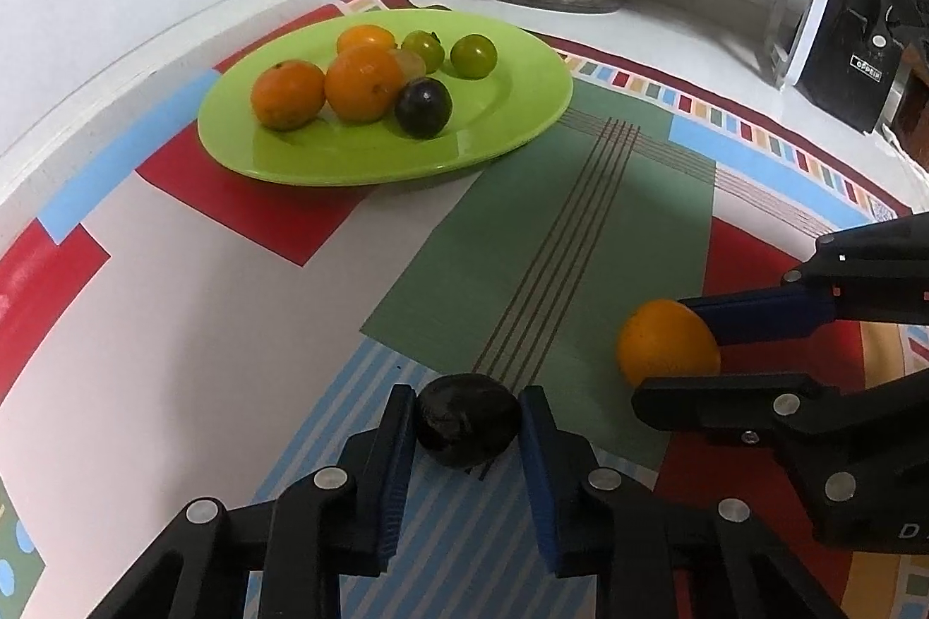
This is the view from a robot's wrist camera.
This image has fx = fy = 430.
1. How wide must the gripper open to fit around the dark wrinkled fruit located at (469,418), in cm? Leave out the unit.
3
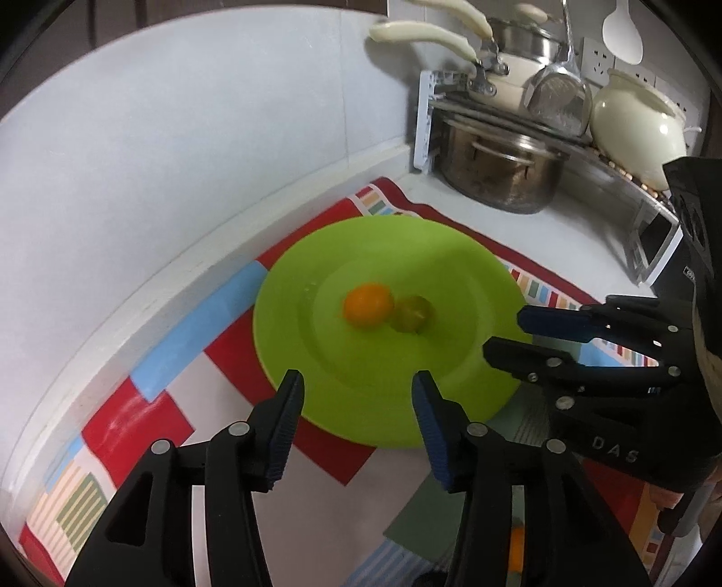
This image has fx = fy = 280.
2. How wide must the gripper open to fit around the orange located at (369,302), in cm? Leave out the unit.
4
